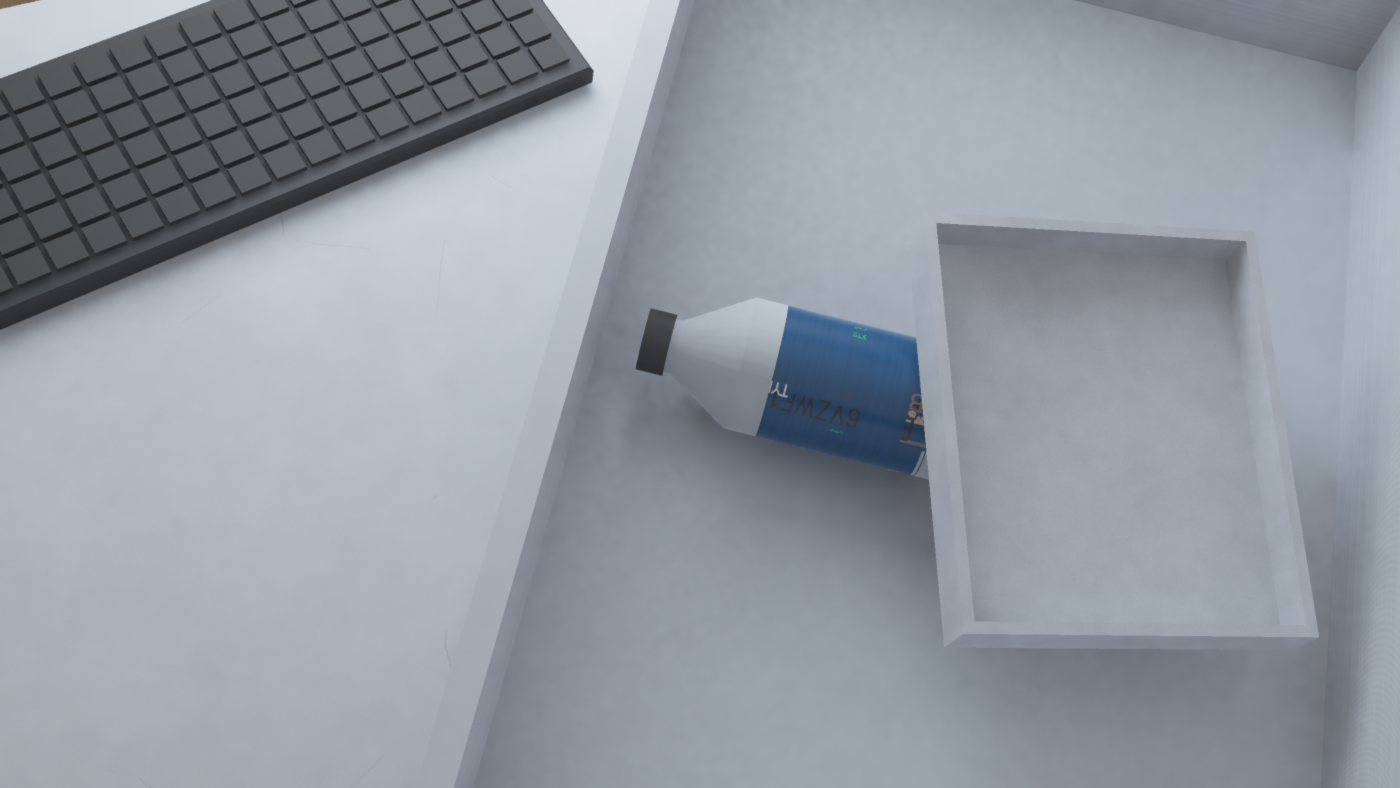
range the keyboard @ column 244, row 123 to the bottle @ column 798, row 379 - 12.4 inches.
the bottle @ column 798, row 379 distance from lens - 35.5 inches.
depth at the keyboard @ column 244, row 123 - 38.9 inches.
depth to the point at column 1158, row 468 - 35.8 inches.
